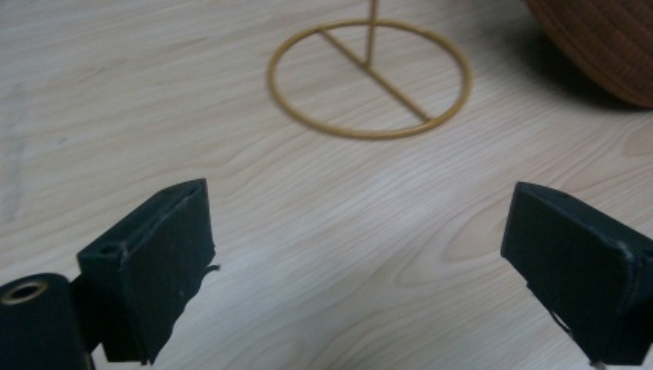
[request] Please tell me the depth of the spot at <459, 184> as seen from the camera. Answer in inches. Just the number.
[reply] 7.9
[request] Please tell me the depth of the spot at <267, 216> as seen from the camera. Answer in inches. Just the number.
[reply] 7.5
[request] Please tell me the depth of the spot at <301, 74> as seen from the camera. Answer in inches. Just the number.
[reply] 10.8
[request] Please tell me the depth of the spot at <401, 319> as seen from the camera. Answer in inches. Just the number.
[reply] 6.0
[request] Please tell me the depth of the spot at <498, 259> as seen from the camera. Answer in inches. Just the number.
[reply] 6.7
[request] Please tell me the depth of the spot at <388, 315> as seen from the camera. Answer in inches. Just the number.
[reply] 6.1
